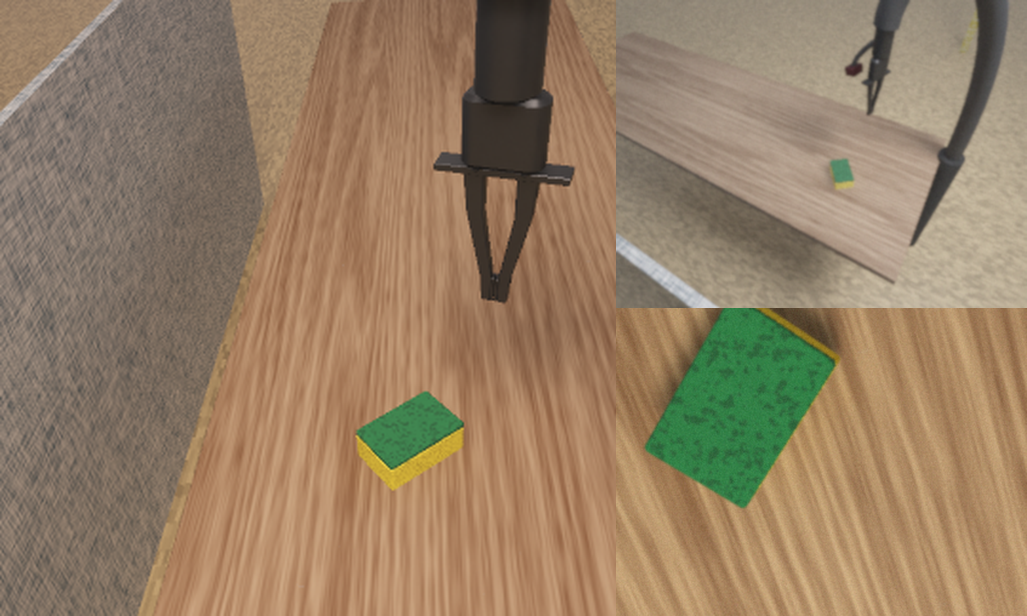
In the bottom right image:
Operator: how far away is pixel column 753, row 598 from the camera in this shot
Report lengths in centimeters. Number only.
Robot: 37.6
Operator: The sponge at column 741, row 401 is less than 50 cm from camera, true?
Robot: yep
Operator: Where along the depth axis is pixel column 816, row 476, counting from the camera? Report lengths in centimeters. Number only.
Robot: 35.2
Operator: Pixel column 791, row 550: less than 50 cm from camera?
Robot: yep
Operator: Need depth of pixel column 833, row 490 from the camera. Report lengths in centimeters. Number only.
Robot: 35.3
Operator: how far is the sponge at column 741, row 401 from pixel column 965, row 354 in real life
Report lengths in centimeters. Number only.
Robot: 12.8
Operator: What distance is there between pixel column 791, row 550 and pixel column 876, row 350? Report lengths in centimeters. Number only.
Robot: 13.5
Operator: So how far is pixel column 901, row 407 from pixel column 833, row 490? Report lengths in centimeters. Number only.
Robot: 6.5
